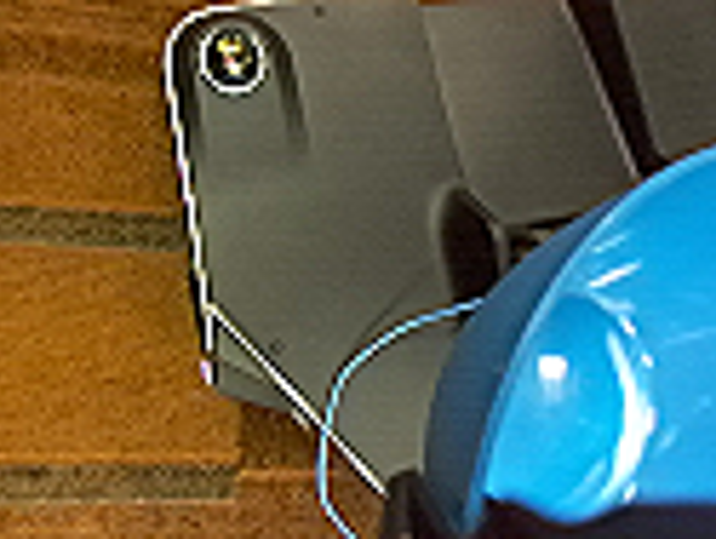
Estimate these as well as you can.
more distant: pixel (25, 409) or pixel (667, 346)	Pixel (25, 409).
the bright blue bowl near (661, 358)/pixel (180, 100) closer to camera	The bright blue bowl near (661, 358).
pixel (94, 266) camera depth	66.7 cm.
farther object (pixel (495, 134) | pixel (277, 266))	Pixel (495, 134).
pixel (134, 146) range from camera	68.3 cm.
